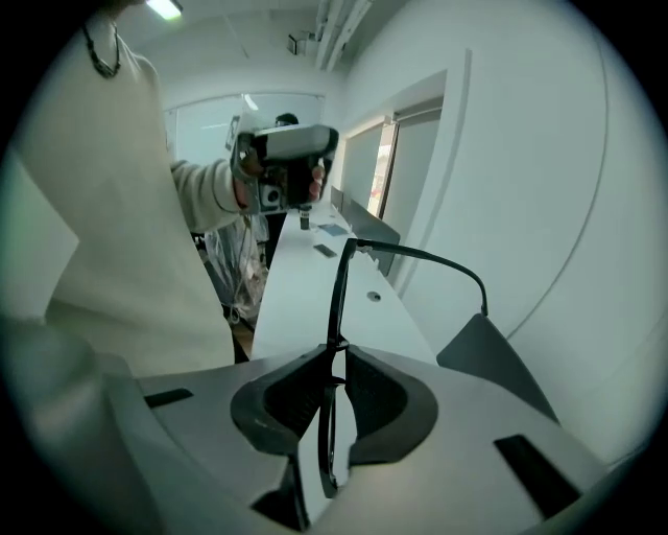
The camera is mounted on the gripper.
> What's the range from the camera to the point at x=449, y=198?
1) 51 cm
2) 79 cm
3) 33 cm
1)
> Compute the norm of the vector from the point at x=307, y=251 to the point at x=411, y=212.
1) 112 cm
2) 72 cm
2)
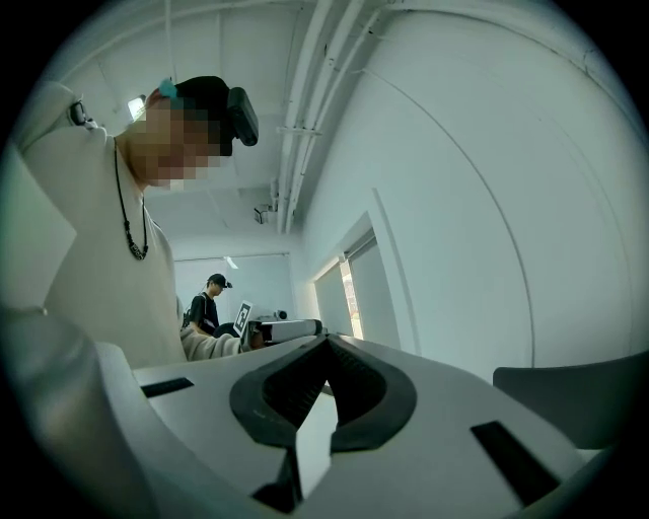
> What's the range from the camera to the point at x=186, y=258?
1) 105 cm
2) 223 cm
2)
> Compute the norm of the vector from the point at x=190, y=262 to the point at x=365, y=291.
1) 301 cm
2) 176 cm
3) 515 cm
4) 103 cm
1)
